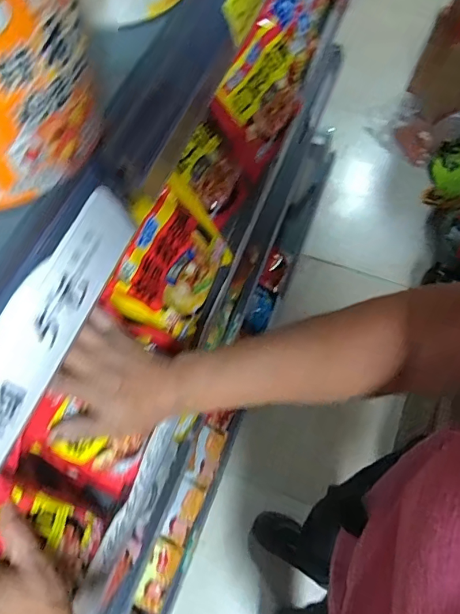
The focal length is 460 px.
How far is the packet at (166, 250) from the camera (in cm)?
52.5
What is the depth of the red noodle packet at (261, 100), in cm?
63.9
